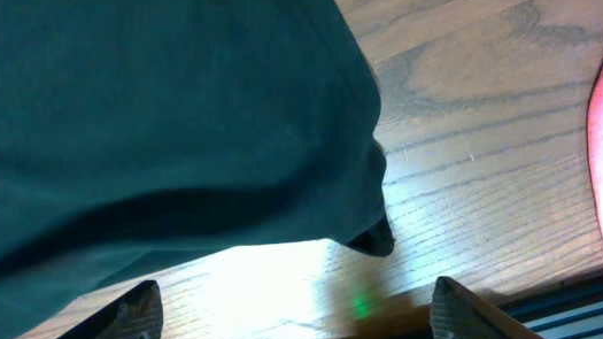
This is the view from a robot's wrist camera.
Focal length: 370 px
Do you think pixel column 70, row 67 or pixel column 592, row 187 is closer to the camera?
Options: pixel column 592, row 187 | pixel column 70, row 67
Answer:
pixel column 70, row 67
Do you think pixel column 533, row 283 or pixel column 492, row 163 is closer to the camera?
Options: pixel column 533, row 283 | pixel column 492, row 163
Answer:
pixel column 492, row 163
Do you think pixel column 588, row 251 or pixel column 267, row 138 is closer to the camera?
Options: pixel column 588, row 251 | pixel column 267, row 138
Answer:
pixel column 267, row 138
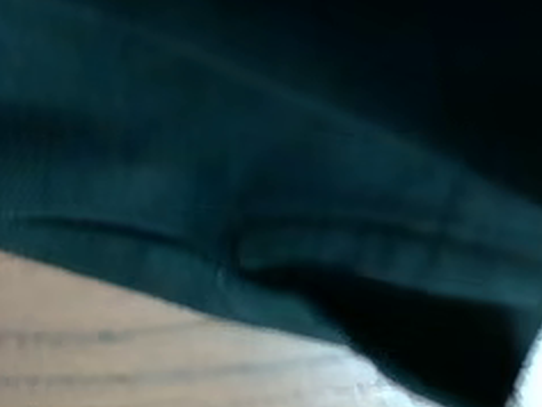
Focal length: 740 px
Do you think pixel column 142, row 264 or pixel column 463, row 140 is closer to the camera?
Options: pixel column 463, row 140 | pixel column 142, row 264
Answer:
pixel column 463, row 140
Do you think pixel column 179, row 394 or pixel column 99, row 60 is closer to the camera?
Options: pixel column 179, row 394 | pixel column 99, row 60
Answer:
pixel column 99, row 60
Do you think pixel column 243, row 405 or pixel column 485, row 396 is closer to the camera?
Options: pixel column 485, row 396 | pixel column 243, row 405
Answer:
pixel column 485, row 396
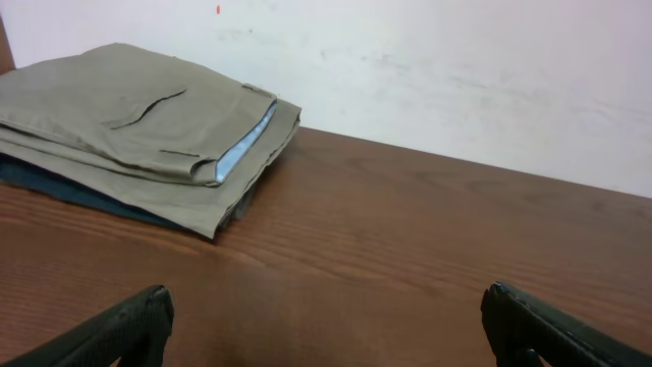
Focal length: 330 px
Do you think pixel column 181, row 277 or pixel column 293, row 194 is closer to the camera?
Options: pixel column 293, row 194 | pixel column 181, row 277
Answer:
pixel column 181, row 277
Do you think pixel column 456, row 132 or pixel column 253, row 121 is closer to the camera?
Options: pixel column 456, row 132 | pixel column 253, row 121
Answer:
pixel column 253, row 121
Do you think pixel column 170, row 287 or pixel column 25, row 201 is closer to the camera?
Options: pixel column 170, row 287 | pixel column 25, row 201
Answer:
pixel column 170, row 287
